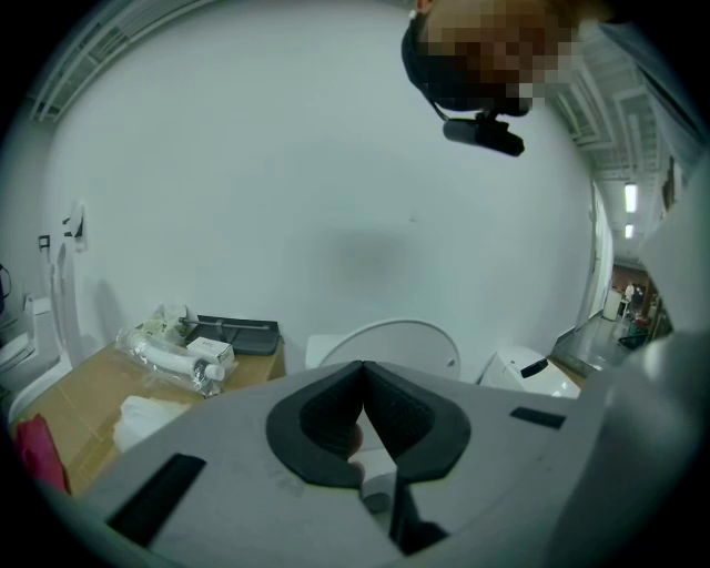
> How far do you reckon the spot at pixel (232, 308) is from the small white carton at (209, 352)?
I get 0.165 meters.
> Find the distance between the small white carton at (209, 352) and the camera.
Close to 0.300 meters.
> Now find how far the spot at pixel (226, 159) is from the spot at pixel (267, 313).
approx 0.481 meters
> If I'm looking through this camera, how far away is the spot at pixel (348, 181)?
About 0.428 meters.
> I want to know how far the spot at pixel (267, 313) is from the camera.
Its depth is about 0.462 meters.
> Of the spot at pixel (214, 210) and the spot at pixel (482, 213), which is a longer way from the camera?
The spot at pixel (482, 213) is the farther one.
> Tell me the distance from the viewpoint to the spot at pixel (259, 315).
I'd say 0.458 meters.
